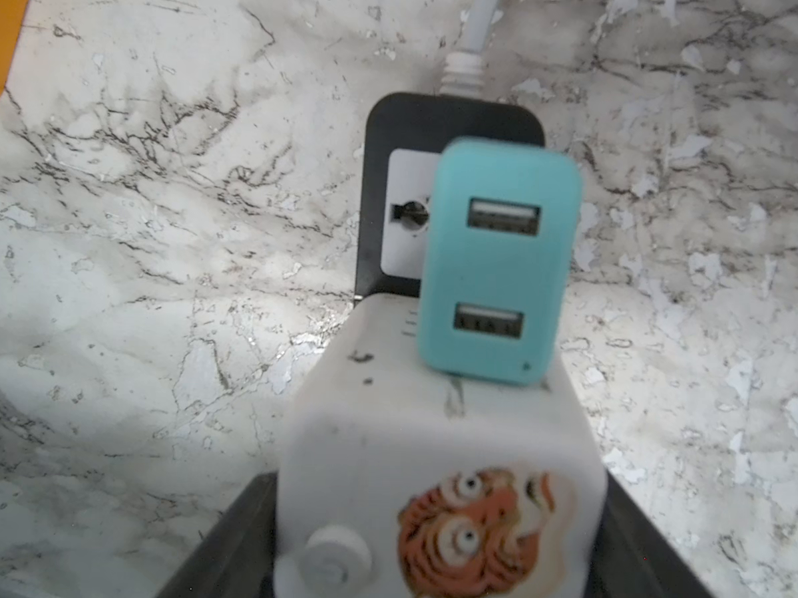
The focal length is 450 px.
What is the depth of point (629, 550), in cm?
7.0
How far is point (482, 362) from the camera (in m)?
0.085
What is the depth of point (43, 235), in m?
0.184
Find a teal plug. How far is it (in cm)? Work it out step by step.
Position in the image: (506, 190)
Endpoints: (477, 377), (514, 143)
Apparent size = √((514 − 477)² + (377 − 143)²) = 237 px
Actual size ≈ 4.1 cm
Distance from the camera = focal length × actual size / apparent size = 450 × 4.1 / 237 = 7.8 cm
